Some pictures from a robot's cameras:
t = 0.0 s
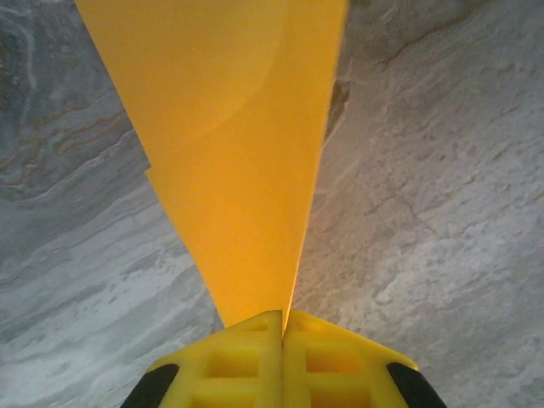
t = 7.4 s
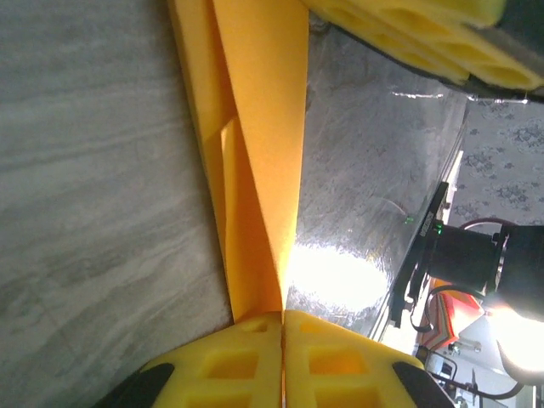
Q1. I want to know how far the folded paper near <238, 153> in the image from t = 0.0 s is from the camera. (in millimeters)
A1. The camera sees the folded paper near <238, 153> in the image from t = 0.0 s at a depth of 103 mm.

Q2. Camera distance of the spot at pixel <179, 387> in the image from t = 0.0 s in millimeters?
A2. The distance between the camera and the spot at pixel <179, 387> in the image from t = 0.0 s comes out to 57 mm.

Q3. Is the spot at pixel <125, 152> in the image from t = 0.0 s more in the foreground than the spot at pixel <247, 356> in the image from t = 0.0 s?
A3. No

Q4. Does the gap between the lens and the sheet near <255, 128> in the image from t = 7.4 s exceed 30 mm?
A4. Yes

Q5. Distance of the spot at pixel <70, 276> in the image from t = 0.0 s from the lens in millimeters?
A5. From the lens, the spot at pixel <70, 276> in the image from t = 0.0 s is about 108 mm away.

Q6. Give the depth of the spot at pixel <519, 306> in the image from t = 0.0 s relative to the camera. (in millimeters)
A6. The distance between the lens and the spot at pixel <519, 306> in the image from t = 0.0 s is 98 mm.

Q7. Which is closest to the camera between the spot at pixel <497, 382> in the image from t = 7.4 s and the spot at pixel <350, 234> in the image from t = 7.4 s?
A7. In the comparison between the spot at pixel <497, 382> in the image from t = 7.4 s and the spot at pixel <350, 234> in the image from t = 7.4 s, the closer to the camera is the spot at pixel <350, 234> in the image from t = 7.4 s.

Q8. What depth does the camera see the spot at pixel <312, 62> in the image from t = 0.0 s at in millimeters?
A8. The camera sees the spot at pixel <312, 62> in the image from t = 0.0 s at a depth of 102 mm.

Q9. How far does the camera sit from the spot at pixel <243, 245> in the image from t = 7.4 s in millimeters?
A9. Relative to the camera, the spot at pixel <243, 245> in the image from t = 7.4 s sits at a depth of 80 mm.

